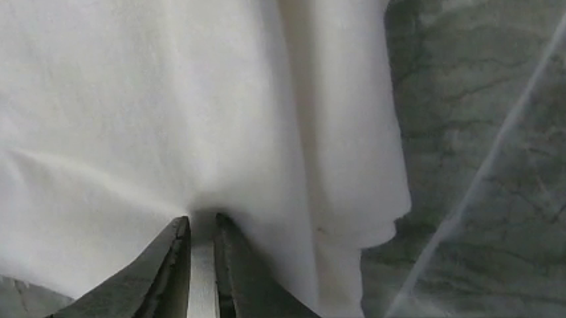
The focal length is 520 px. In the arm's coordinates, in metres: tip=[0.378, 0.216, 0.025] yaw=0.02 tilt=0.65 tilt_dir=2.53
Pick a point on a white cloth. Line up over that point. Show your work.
White cloth: pixel (134, 37)
Where the gripper would land: (209, 223)
Gap right in the picture ≈ -0.025 m
Gap up in the picture ≈ 0.052 m
Picture right, in the arm's axes = (cos(yaw), sin(yaw)) = (cos(0.02), sin(0.02)) = (1.000, 0.020)
Picture up, in the arm's axes = (-sin(yaw), cos(yaw)) = (-0.020, 1.000)
Move = gap right × picture right + gap up × picture up = -0.025 × (1.000, 0.020) + 0.052 × (-0.020, 1.000) = (-0.026, 0.051) m
Target = tip + move = (0.378, 0.216) + (-0.026, 0.051) = (0.352, 0.267) m
Distance to move = √((-0.026)² + 0.051²) = 0.057 m
Already lined up (within 0.02 m)? 0.057 ≥ 0.02, so no
